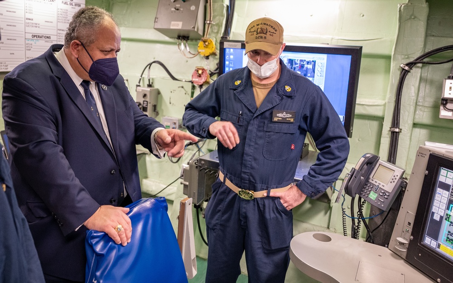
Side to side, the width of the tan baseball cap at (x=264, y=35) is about 0.17 m.
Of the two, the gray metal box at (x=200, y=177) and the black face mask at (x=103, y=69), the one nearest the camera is the black face mask.
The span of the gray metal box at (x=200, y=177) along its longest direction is 0.34 m.
